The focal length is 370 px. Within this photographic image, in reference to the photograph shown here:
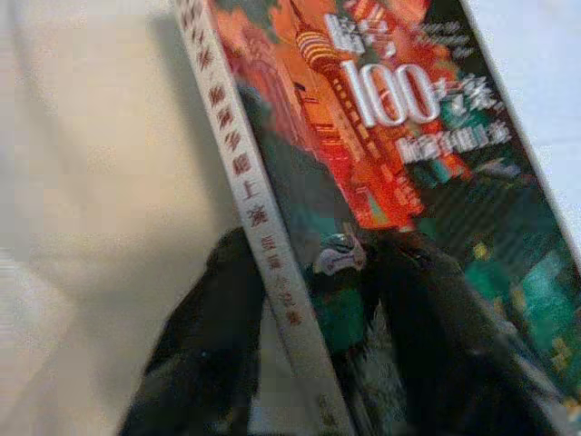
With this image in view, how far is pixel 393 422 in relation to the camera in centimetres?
8.3

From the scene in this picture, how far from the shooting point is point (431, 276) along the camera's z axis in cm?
7.1

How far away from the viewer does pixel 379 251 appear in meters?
0.092

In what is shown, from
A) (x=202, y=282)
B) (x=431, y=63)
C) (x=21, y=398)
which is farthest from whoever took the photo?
(x=431, y=63)

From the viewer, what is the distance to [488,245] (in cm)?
12.1

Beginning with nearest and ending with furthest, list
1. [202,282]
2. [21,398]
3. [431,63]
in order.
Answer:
[202,282], [21,398], [431,63]

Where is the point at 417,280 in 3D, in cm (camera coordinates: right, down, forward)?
(2.5, 1.1, 7.2)

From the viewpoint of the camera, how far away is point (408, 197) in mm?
115

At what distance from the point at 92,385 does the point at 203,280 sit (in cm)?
6.3

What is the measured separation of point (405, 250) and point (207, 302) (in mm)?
45

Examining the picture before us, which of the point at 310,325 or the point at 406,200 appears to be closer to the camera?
the point at 310,325

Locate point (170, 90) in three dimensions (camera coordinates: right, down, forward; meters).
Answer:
(-0.042, -0.046, 0.129)

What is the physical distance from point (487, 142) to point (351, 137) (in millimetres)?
57

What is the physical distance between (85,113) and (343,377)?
4.57 inches

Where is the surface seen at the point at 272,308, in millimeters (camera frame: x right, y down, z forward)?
(-4, 20, 85)

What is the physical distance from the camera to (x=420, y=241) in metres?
0.091

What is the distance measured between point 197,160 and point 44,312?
6.4 cm

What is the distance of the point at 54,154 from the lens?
12.0 cm

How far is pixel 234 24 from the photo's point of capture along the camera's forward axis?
95 mm

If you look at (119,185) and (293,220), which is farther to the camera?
(119,185)

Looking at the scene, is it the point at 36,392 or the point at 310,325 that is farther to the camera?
the point at 36,392

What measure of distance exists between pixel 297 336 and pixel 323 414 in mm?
19

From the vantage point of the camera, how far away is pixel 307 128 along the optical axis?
3.95 inches
